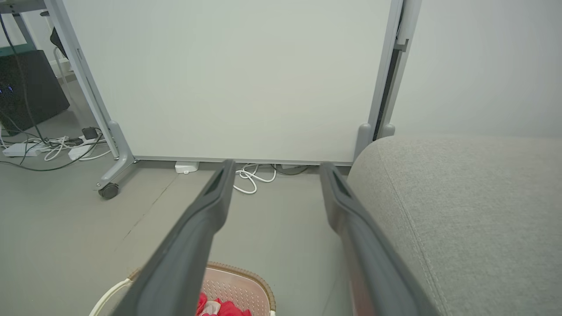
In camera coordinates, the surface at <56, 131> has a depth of 140.3 centimetres.
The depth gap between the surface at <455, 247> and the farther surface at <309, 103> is 48.5 centimetres.
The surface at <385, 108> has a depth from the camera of 68.6 centimetres.
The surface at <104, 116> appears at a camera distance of 81.4 centimetres.
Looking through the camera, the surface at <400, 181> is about 32.3 centimetres away.
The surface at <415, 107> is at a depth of 67.0 centimetres.
